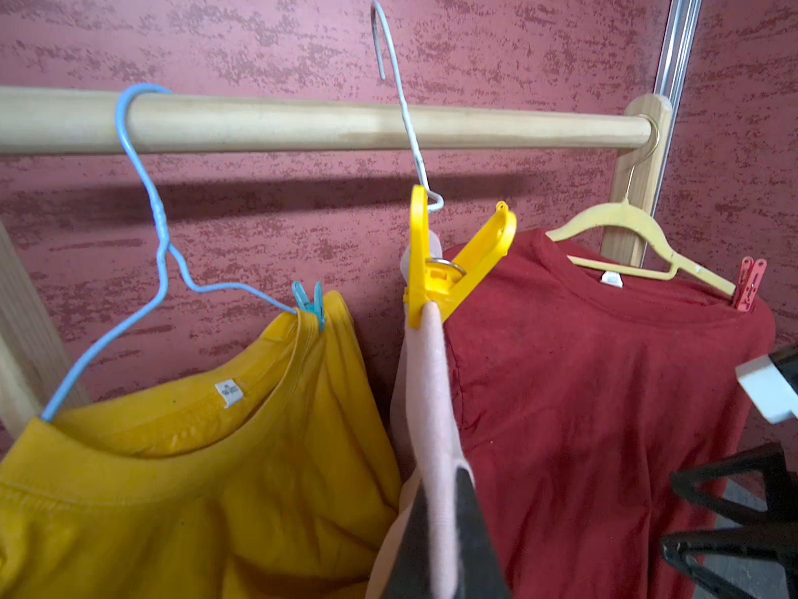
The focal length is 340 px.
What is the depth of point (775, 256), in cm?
55.2
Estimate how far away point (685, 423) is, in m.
0.420
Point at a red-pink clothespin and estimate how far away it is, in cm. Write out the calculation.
Pixel: (752, 269)
Endpoints: (742, 311), (754, 261)
Span in the image = sqrt((754 - 742)**2 + (311 - 261)**2) = 51 px
Actual span ~ 5.4 cm
Distance from the camera = focal length * actual span / span in the image = 340 * 5.4 / 51 = 36.0 cm
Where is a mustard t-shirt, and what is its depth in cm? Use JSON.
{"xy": [166, 493], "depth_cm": 18.4}
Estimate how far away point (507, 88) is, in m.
0.460
